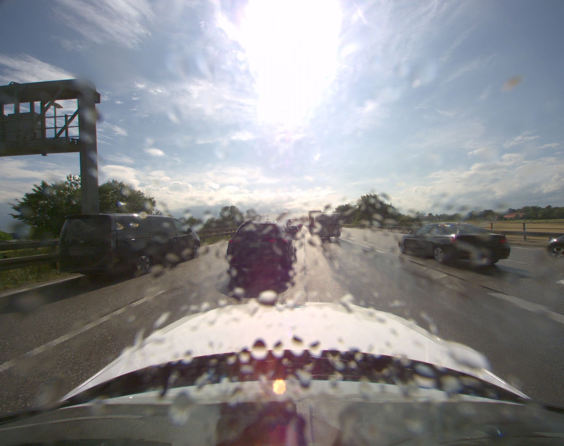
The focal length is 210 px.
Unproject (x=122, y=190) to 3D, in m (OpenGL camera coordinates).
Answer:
(-28.15, 5.23, -36.37)

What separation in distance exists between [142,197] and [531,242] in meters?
49.1

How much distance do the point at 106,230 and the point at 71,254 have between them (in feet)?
3.08

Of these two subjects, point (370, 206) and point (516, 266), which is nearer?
point (516, 266)

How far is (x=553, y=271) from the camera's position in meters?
5.93

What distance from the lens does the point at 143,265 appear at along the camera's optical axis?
6.62 m

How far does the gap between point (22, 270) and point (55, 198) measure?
33343 mm

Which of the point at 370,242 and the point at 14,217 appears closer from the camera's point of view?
the point at 370,242

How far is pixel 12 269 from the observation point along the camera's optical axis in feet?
19.0

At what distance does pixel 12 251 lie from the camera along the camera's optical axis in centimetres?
657

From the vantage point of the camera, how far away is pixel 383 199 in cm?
5529

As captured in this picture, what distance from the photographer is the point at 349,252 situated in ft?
34.1

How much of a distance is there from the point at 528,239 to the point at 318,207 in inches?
1249

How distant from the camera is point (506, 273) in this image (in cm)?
577

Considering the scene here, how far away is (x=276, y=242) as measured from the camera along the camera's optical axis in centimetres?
562

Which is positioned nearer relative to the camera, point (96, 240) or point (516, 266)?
point (96, 240)

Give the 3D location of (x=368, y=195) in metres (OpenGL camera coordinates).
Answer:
(21.89, 7.03, -56.18)

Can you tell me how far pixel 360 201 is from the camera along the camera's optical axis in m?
57.7

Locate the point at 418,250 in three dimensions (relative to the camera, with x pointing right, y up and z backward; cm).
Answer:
(558, -120, -886)

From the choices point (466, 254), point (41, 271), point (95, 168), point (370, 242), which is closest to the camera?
point (466, 254)

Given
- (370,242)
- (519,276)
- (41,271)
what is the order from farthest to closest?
1. (370,242)
2. (41,271)
3. (519,276)

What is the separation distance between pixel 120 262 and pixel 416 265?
9.25 m

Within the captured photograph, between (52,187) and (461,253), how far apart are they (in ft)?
144
